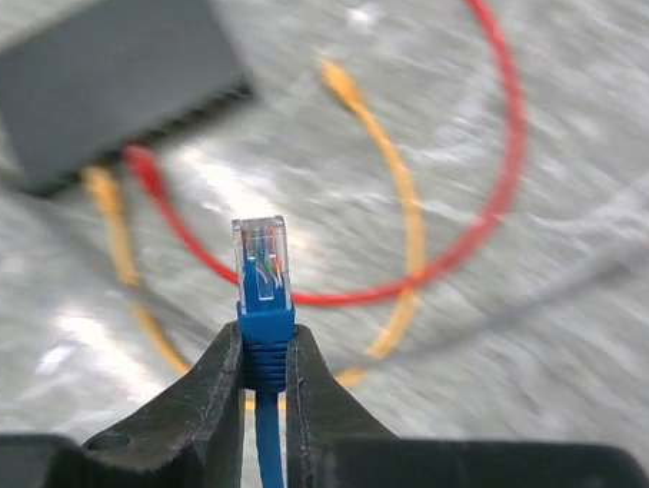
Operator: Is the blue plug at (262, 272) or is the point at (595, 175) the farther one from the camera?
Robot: point at (595, 175)
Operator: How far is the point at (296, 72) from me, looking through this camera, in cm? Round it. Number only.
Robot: 38
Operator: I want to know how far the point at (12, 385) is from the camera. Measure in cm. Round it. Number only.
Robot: 34
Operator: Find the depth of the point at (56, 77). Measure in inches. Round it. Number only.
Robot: 14
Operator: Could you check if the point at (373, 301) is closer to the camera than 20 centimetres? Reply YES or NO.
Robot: NO
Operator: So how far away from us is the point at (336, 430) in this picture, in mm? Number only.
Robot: 81
